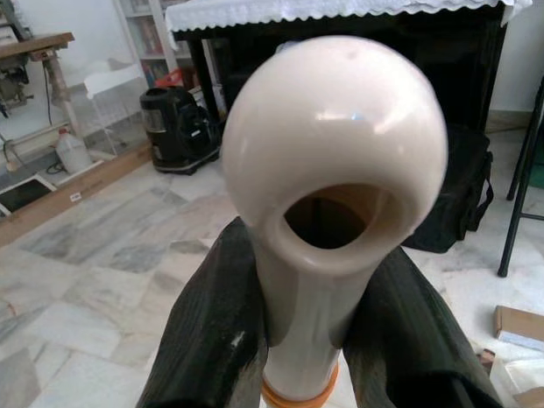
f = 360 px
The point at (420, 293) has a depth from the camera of 6.6 cm.
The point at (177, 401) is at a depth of 7.4 cm.
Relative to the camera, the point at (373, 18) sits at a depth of 119.4 cm.
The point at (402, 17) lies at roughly 116.9 cm from the camera.
